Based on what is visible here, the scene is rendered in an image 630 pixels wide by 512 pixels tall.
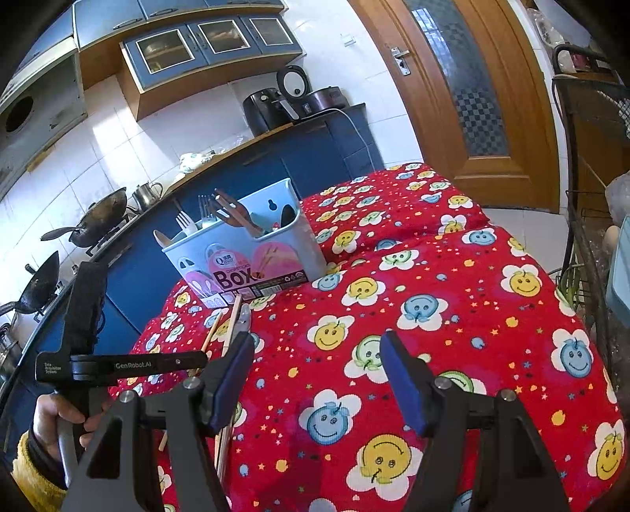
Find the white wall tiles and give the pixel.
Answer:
(118, 145)

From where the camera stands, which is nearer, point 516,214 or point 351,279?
point 351,279

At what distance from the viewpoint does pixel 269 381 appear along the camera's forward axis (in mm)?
175

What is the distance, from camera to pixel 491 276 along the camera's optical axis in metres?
0.155

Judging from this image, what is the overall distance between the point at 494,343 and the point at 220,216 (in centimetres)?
24.2

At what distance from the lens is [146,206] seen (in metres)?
0.910

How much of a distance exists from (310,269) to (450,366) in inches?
7.27

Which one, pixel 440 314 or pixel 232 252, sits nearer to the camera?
pixel 440 314

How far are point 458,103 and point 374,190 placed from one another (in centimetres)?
107.6

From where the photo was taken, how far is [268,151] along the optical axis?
887mm

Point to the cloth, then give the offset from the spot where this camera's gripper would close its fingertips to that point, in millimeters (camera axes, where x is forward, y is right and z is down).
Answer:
(452, 275), offset (48, 112, -35)

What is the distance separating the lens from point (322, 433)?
0.122 m

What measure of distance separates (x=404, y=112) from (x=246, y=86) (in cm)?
103.1

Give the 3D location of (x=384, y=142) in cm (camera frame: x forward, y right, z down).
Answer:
(134.7, 44.4, -84.4)

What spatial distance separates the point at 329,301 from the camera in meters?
0.224

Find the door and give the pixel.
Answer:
(465, 78)

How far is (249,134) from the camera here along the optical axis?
1.306 m

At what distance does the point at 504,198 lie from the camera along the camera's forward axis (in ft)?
3.332

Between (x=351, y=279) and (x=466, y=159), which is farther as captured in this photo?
(x=466, y=159)

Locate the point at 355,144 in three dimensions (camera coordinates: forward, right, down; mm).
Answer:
(1246, 229, -749)
